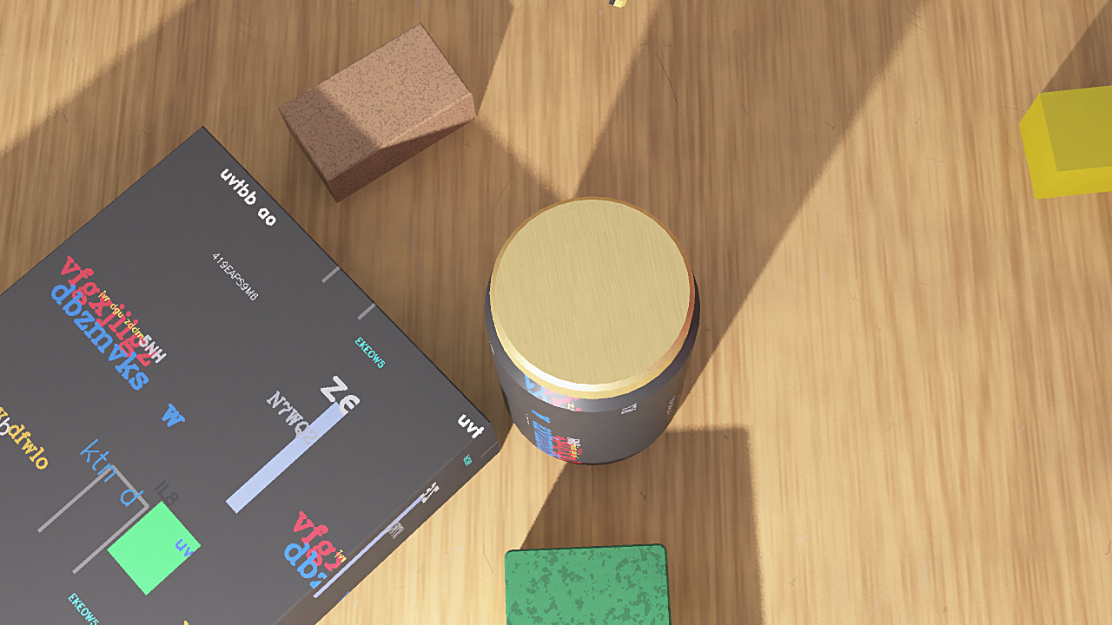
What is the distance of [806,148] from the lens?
2.180 feet

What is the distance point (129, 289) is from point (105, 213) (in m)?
0.036

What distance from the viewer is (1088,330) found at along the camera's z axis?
636 millimetres

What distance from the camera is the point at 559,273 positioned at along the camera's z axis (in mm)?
516

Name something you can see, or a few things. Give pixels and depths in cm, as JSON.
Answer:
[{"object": "jar", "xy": [592, 328], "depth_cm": 51.0}]

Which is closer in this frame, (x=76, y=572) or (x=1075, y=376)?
(x=76, y=572)

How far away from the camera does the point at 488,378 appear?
63.5 cm

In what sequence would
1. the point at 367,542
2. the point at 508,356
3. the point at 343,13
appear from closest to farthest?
1. the point at 508,356
2. the point at 367,542
3. the point at 343,13

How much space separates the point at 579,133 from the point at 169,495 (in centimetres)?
24.9

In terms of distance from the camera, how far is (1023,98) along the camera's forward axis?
26.36 inches

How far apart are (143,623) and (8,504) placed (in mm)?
74

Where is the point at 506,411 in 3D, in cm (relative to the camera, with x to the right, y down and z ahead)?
(-2.2, 4.4, 63.1)

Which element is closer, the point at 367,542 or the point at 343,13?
the point at 367,542

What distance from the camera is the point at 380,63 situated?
652 millimetres

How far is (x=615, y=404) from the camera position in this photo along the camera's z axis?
52.0 centimetres

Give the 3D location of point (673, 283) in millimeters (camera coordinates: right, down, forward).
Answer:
(42, -10, 514)

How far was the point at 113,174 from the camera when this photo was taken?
0.669 meters

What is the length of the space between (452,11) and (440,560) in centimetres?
26.2
